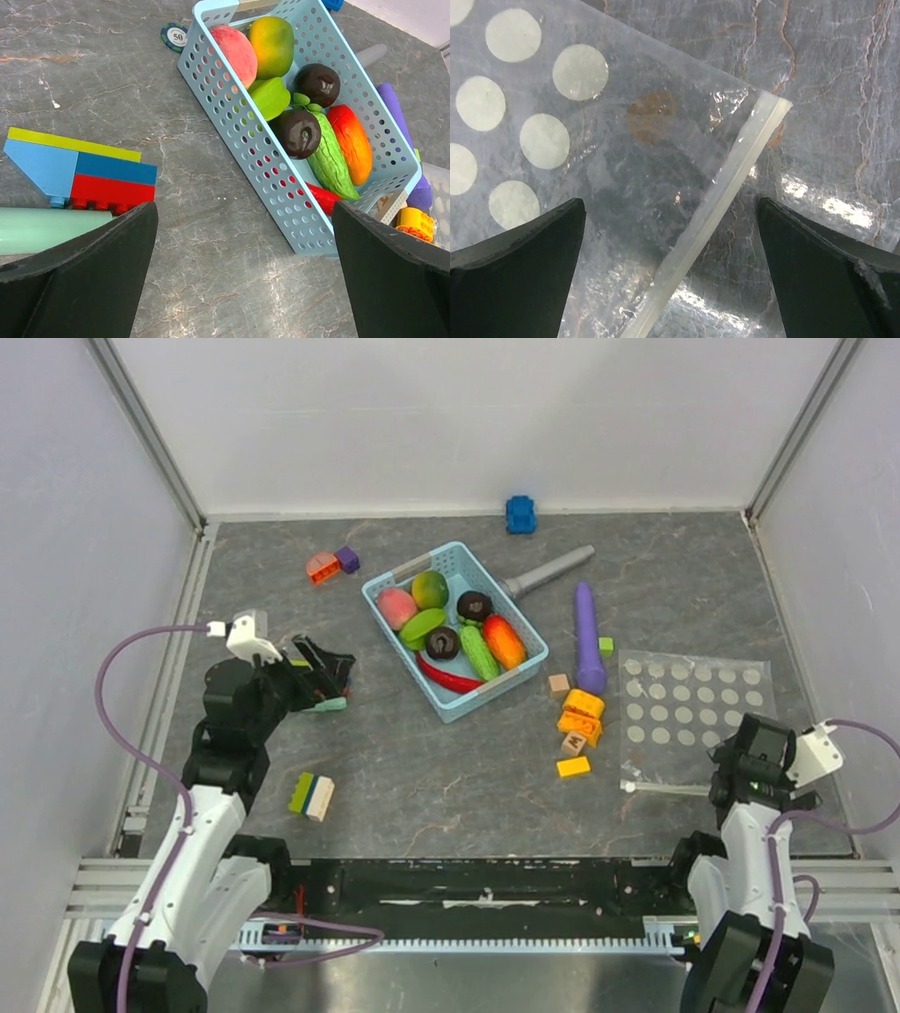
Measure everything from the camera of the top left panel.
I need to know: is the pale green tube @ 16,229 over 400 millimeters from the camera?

no

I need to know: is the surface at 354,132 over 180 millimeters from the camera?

yes

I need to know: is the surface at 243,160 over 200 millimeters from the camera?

yes

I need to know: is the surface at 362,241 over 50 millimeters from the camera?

yes

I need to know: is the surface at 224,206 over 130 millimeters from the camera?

yes

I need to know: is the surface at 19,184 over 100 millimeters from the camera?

yes

